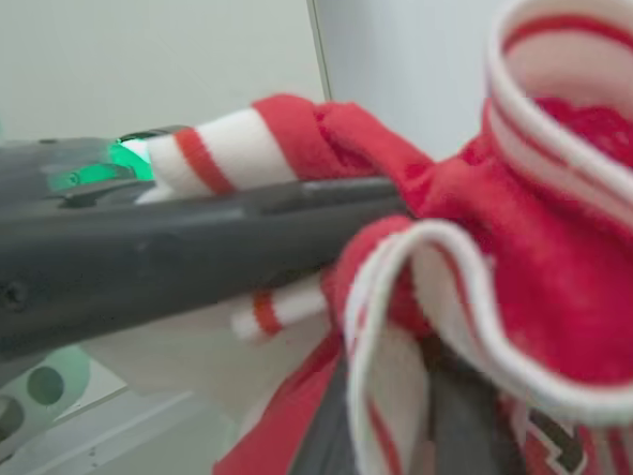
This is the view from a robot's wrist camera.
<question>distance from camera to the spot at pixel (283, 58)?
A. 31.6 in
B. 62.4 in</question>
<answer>A. 31.6 in</answer>
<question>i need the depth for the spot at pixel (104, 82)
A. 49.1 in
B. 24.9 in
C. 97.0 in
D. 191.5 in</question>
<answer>B. 24.9 in</answer>
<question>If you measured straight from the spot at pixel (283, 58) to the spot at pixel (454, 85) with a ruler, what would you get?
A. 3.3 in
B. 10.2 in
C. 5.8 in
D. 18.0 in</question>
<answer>B. 10.2 in</answer>
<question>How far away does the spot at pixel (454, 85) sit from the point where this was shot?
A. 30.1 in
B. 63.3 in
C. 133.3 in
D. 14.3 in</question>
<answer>A. 30.1 in</answer>
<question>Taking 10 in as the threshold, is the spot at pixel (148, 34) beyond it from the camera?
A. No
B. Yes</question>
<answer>B. Yes</answer>
